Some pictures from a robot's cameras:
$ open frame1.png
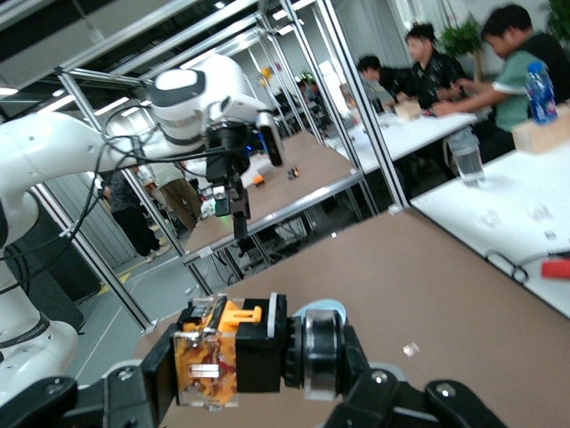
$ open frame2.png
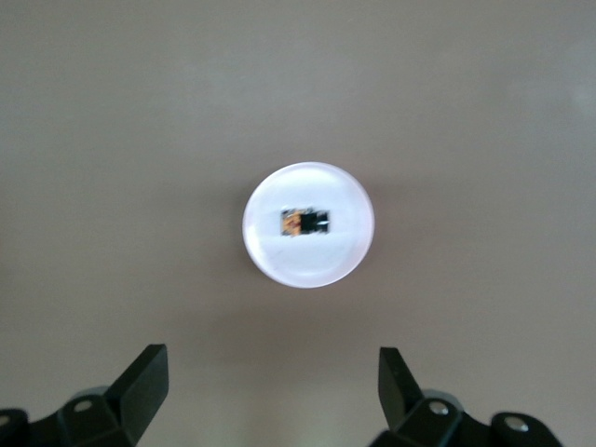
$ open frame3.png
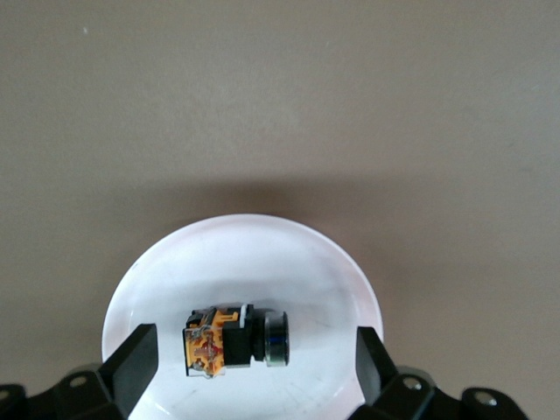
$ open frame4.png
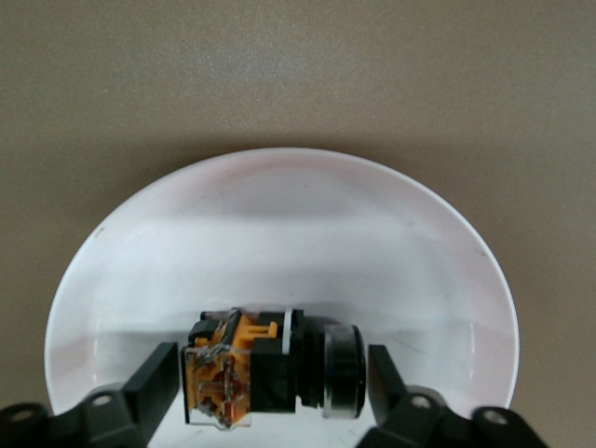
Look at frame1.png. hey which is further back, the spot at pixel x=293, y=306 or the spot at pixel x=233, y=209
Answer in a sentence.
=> That would be the spot at pixel x=293, y=306.
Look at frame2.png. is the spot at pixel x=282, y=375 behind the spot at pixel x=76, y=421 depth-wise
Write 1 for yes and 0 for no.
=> 1
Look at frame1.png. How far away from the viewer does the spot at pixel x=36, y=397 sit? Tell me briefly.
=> About 0.100 metres from the camera.
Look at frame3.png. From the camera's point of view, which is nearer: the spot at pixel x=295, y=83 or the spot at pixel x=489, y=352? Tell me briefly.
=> Should be the spot at pixel x=295, y=83.
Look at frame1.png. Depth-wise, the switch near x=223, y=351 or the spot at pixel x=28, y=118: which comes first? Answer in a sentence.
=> The nearer one is the switch near x=223, y=351.
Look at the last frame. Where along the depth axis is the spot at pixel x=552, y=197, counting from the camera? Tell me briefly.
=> 0.148 metres, roughly.
